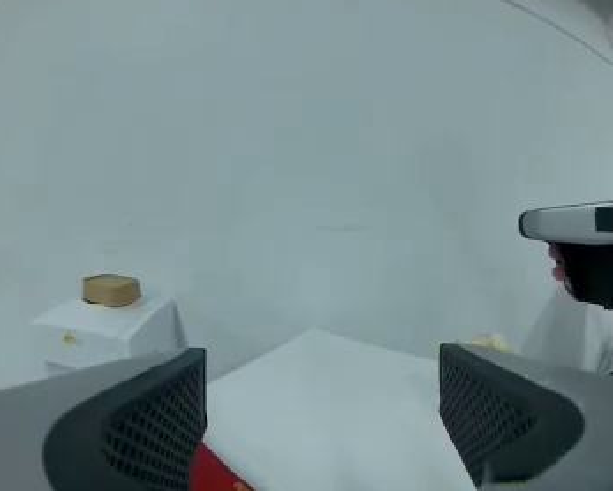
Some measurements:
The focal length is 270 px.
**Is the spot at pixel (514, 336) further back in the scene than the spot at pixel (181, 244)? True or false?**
True.

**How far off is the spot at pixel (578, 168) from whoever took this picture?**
Approximately 92.9 cm.

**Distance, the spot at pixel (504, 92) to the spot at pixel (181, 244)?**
Approximately 140.6 cm.

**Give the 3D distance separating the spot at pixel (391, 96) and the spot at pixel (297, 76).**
Approximately 33.5 cm.

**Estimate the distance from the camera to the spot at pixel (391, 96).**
Approximately 81.4 cm.

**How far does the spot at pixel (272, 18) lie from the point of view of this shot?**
Approximately 74.8 cm.

